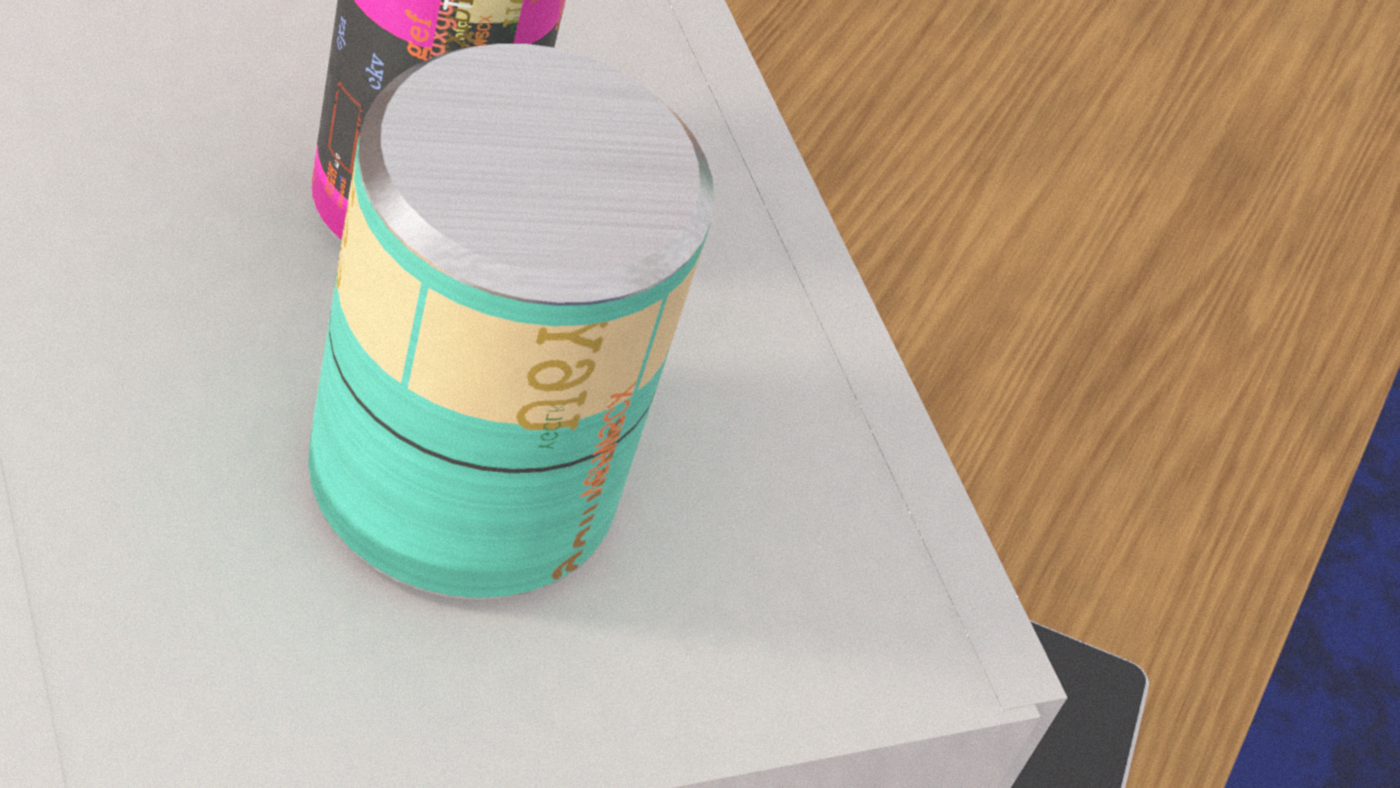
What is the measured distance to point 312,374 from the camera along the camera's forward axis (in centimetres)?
56.9

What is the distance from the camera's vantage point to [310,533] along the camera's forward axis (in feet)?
1.768

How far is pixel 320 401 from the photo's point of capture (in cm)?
52.5

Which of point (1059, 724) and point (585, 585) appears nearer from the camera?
point (585, 585)

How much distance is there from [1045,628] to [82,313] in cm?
55.0

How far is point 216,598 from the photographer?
522 millimetres

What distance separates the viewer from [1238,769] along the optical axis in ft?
6.946

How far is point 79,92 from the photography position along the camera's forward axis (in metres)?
0.612

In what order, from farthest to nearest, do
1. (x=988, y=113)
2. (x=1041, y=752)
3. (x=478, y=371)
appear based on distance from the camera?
(x=988, y=113), (x=1041, y=752), (x=478, y=371)

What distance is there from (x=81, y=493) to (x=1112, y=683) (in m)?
0.574

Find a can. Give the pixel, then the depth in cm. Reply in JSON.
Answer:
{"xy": [501, 315], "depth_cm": 46.0}

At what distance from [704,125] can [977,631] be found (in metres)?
0.176

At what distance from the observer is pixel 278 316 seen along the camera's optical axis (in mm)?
579

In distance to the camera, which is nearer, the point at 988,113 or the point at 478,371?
the point at 478,371

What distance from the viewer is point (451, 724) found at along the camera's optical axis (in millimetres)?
515

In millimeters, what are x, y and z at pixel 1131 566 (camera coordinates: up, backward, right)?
(-78, -1056, 195)

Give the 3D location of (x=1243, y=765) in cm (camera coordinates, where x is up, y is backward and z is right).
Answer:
(-33.7, -212.1, 49.3)

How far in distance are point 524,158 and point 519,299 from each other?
0.035 meters
